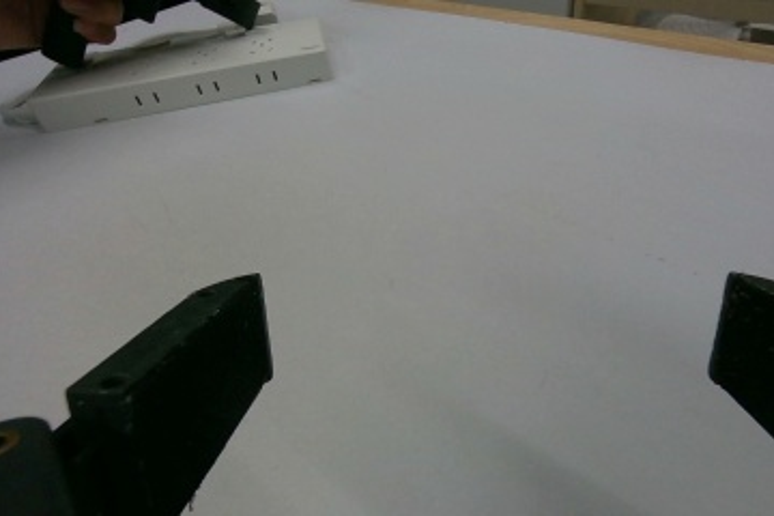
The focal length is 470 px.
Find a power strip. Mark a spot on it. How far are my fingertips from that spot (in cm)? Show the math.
Where the fingertips would meet: at (483, 284), depth ≈ 11.2 cm
Power strip: at (185, 69), depth ≈ 34.5 cm
Ahead = object depth - fingertip depth = 34.5 - 11.2 = 23.3 cm
Right of the fingertips ≈ -20.3 cm
Down from the fingertips ≈ -14.6 cm
Total distance = √(ahead² + right² + down²) = √(23.3² + (-20.3)² + (-14.6)²) = 34.2 cm
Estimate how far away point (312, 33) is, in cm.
37.8
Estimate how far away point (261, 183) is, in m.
0.270
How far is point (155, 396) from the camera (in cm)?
6.1
